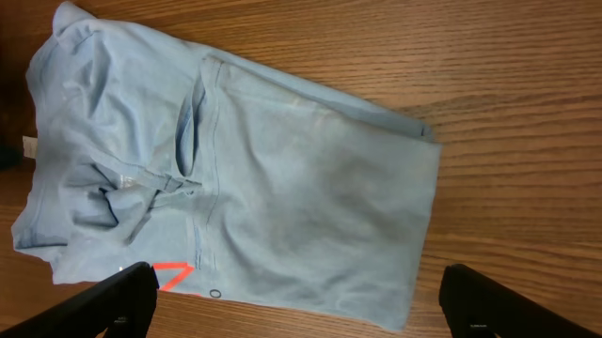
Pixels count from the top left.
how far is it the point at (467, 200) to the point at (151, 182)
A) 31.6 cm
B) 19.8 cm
A)
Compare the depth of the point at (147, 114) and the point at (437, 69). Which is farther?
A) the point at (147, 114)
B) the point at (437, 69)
A)
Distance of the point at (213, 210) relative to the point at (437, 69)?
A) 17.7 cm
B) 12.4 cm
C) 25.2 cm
C)
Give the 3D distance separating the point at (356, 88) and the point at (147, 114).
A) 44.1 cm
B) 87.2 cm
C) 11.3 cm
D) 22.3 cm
D)
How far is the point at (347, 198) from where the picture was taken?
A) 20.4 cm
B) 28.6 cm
B)
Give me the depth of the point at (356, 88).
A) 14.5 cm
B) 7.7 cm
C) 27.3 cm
C)
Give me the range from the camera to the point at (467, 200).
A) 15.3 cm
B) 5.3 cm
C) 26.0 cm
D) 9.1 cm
C)
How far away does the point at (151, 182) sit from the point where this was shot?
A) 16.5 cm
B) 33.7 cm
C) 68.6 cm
B)
